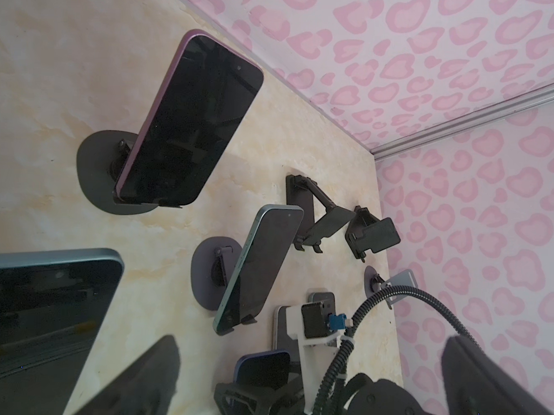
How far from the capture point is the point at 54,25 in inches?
11.15

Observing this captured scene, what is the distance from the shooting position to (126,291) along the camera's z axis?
0.944 feet

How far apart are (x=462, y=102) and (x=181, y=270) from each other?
28.92 inches

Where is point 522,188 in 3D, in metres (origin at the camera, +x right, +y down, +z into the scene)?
(0.610, -0.044, 0.620)

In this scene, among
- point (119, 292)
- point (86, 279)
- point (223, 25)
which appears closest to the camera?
point (86, 279)

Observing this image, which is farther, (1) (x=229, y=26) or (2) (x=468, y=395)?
(1) (x=229, y=26)

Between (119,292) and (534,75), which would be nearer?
(119,292)

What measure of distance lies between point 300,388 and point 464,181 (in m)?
0.692

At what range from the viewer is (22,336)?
151 millimetres

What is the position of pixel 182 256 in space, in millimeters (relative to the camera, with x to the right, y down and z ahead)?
(-104, 50, 333)

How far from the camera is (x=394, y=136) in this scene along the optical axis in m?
0.808

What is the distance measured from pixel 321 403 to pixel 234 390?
106 mm

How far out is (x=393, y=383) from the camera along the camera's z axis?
20.7cm

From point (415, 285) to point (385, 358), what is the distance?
0.179 metres

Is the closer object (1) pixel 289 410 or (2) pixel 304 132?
(1) pixel 289 410

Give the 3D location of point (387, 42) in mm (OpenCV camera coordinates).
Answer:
(211, -294, 495)

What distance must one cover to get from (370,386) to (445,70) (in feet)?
2.003

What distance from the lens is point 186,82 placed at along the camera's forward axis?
0.206 meters

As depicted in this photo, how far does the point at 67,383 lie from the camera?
0.191 metres

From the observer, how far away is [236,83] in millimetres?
226

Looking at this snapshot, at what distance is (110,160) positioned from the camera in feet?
0.972

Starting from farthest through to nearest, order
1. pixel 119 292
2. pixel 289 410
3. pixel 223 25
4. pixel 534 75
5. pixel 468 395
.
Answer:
pixel 534 75
pixel 223 25
pixel 119 292
pixel 289 410
pixel 468 395

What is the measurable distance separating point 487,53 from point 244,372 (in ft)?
2.268
